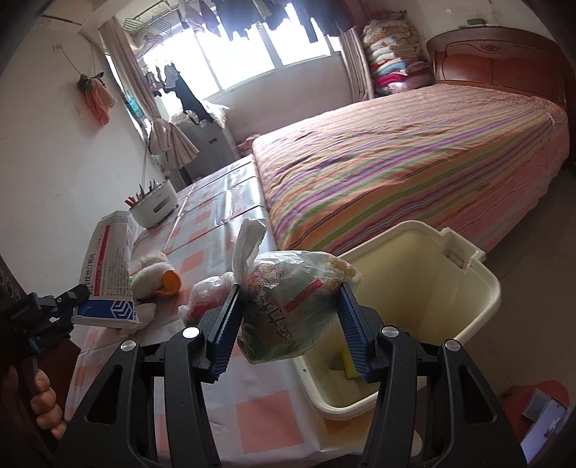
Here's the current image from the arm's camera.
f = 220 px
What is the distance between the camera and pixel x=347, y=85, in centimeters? Approx. 232.0cm
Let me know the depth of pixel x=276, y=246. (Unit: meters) Approx. 0.374m
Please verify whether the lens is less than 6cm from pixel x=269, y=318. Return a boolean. False
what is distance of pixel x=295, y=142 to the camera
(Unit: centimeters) Approx. 87.1cm
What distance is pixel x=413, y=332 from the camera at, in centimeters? Approx. 31.3cm
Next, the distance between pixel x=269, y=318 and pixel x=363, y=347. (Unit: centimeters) Approx. 5.1cm
